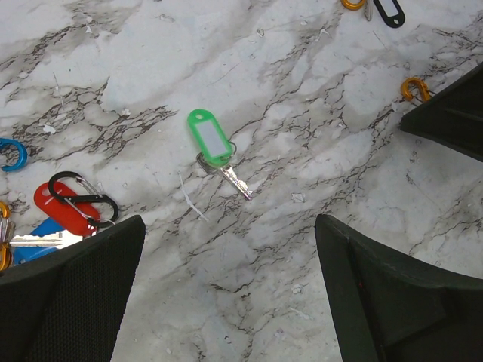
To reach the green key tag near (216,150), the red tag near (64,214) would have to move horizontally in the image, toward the right.
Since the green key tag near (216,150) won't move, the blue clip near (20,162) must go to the right in the image to meet it.
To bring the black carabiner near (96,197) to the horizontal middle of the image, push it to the right.
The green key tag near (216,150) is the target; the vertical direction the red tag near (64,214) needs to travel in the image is up.
